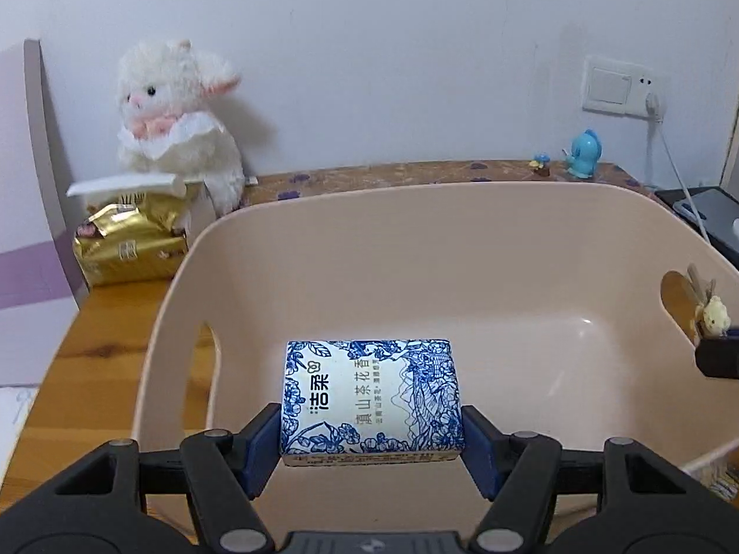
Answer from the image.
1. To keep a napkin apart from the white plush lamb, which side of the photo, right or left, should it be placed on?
right
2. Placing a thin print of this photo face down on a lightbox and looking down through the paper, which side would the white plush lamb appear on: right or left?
right
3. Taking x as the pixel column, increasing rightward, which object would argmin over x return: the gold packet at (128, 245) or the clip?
the gold packet
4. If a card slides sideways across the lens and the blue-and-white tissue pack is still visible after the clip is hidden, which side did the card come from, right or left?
right
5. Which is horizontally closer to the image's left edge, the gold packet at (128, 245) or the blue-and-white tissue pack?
the gold packet
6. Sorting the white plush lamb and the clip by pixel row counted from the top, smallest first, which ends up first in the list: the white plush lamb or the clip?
the white plush lamb
